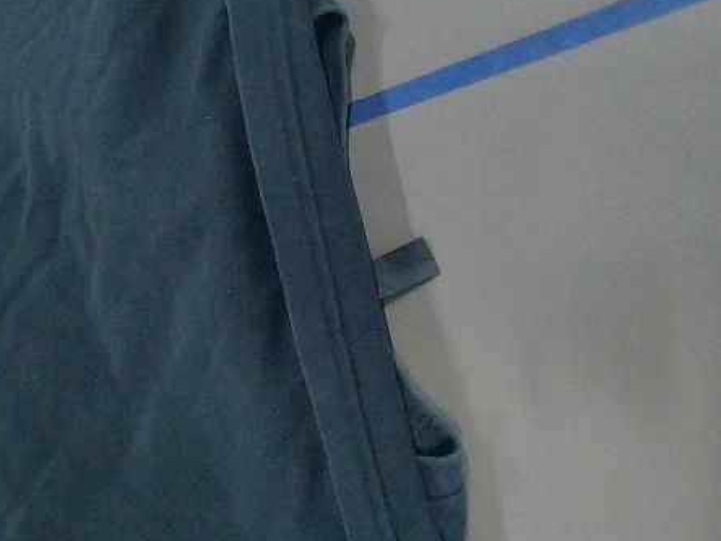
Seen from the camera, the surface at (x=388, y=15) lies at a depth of 30.4 cm.
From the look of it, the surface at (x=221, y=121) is 32.5 cm from the camera.
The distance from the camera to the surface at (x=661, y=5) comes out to 26.1 cm.
